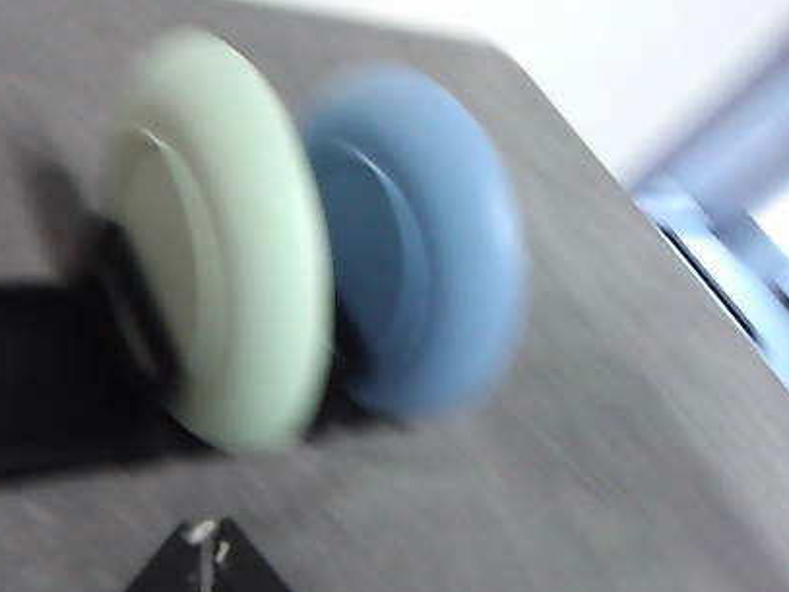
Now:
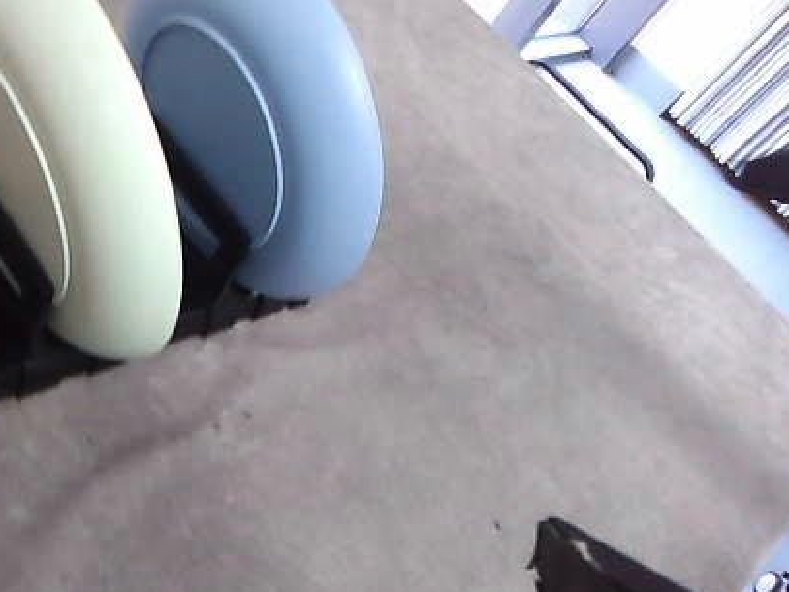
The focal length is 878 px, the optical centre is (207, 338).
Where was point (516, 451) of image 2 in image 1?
out of view
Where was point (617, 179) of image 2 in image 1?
[732, 352]
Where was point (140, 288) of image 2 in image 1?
[269, 388]
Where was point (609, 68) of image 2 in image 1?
[728, 237]
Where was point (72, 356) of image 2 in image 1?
[184, 441]
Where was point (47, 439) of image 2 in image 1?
[147, 516]
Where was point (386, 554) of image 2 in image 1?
out of view
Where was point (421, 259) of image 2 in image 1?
[525, 400]
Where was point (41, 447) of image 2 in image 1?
[140, 522]
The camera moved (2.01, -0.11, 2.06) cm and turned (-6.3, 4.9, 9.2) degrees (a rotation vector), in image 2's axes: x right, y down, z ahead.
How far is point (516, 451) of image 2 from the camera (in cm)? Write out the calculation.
In image 1: out of view, so can't triangulate
Depth ≈ 56.7 cm
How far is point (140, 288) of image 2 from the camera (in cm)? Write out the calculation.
In image 1: (269, 388)
Lens distortion: small
Corrected for the turn = (269, 388) rotated by (6.3, -4.9, -9.2) degrees = (193, 287)
Parallax in x = 193 - 140 = 53 px
Pixels from centre = 193 - 207 = -14 px
Depth = (focal length * move right - pixels from centre * move ahead) / parallax = (878 * 2.01 - (-14) * 2.06) / 53 = (1764.78 - (-28.84)) / 53 = 1793.62 / 53 = 33.8 cm
